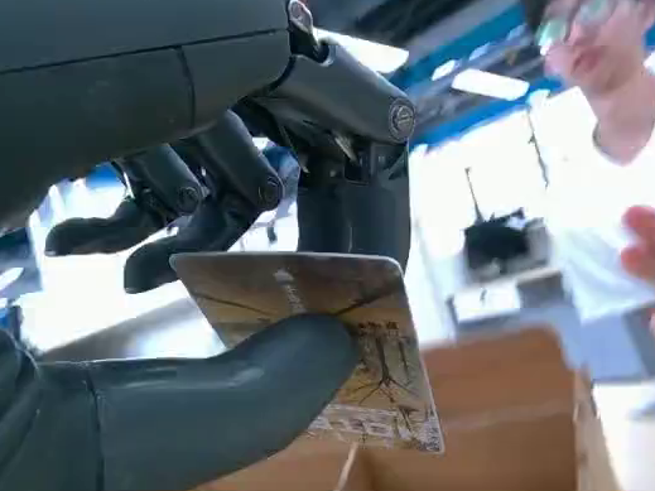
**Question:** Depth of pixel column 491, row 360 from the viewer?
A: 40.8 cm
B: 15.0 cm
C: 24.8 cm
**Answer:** C

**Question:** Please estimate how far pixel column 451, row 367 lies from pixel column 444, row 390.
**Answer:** 1.4 cm

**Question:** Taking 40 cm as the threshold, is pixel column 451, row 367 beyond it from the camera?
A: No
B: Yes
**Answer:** A

